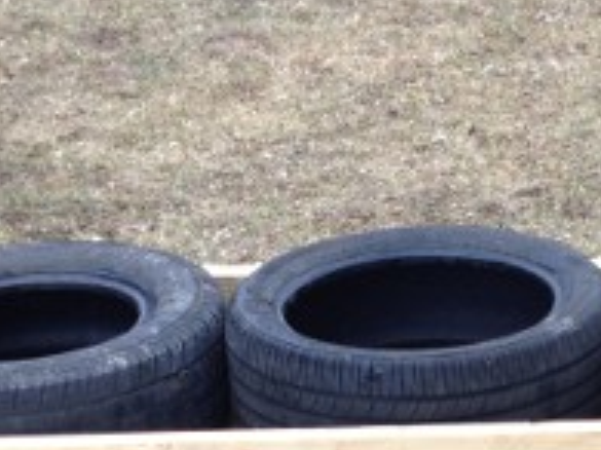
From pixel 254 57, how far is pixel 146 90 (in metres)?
0.61

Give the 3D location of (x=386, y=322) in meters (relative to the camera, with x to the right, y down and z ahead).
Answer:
(0.23, 0.26, 5.04)

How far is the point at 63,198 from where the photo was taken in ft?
22.1

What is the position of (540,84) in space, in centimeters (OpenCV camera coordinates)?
(101, -59, 780)

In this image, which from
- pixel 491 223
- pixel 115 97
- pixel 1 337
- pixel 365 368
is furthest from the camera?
pixel 115 97

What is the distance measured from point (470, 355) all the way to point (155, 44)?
4512 millimetres

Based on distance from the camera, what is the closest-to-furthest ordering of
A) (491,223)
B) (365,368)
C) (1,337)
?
1. (365,368)
2. (1,337)
3. (491,223)

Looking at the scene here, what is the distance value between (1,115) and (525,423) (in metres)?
3.86

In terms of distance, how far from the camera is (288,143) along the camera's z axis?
23.7 ft

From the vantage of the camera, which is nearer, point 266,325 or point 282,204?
point 266,325

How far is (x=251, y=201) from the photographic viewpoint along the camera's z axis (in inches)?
262

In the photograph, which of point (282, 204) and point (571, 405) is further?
point (282, 204)

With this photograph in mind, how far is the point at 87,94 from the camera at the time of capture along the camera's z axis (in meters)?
7.91

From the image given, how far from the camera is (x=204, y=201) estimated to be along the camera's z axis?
6675 mm

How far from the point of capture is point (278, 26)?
8.72 metres

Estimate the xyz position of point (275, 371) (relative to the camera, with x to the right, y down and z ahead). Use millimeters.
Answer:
(-58, 345, 4405)

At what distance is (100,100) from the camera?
7820mm

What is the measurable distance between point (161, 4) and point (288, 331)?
4848 millimetres

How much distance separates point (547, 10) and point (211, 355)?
15.1 feet

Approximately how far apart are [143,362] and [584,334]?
3.46 ft

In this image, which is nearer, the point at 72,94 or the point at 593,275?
the point at 593,275

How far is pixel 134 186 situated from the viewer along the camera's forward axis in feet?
22.5

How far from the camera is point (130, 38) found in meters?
8.62
